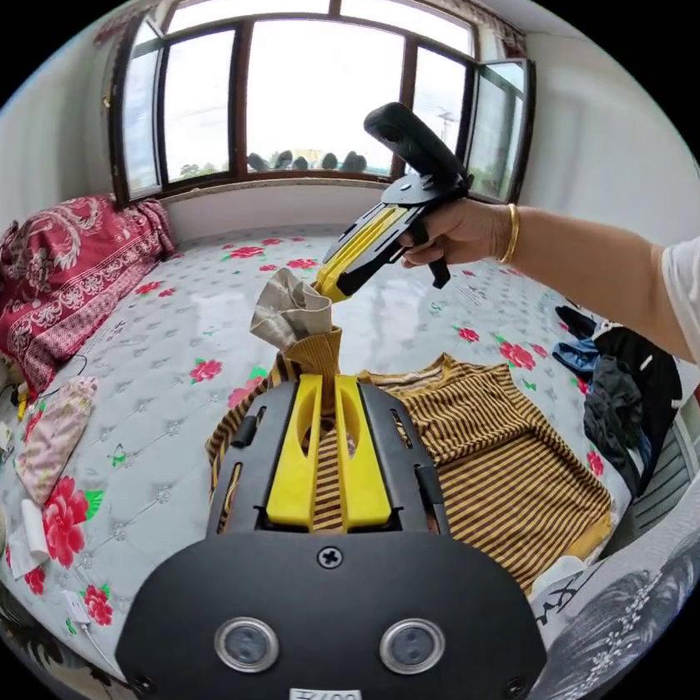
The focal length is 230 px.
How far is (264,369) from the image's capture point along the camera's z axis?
496 millimetres

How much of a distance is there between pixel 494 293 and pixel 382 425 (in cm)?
114.3

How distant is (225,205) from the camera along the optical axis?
1.207 m

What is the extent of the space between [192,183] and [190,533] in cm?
184.6

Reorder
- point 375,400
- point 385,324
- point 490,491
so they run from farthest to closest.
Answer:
point 385,324, point 490,491, point 375,400

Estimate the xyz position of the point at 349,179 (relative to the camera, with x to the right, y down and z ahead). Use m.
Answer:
(0.008, -1.110, 1.313)

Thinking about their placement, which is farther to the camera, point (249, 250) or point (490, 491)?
point (249, 250)

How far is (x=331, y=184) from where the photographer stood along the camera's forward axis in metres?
1.307

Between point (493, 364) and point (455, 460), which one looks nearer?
point (455, 460)

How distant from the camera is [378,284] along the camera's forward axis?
2.858 ft

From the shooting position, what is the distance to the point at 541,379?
0.547 m

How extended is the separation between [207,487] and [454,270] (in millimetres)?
1265

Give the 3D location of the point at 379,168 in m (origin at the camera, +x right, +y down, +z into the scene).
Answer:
(0.235, -1.384, 1.485)

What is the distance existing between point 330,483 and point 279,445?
0.941 feet

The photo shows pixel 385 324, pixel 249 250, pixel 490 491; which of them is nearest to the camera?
pixel 490 491

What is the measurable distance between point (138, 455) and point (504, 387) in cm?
78.9

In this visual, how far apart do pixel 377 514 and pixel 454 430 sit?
1.269 feet

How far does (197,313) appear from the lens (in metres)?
0.662

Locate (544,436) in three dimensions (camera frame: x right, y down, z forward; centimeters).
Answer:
(42.2, 17.2, 37.8)

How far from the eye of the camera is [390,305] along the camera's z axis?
75.9cm

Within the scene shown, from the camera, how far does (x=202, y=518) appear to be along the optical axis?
0.243 meters

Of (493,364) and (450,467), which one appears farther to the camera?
(493,364)

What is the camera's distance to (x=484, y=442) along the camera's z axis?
366 millimetres
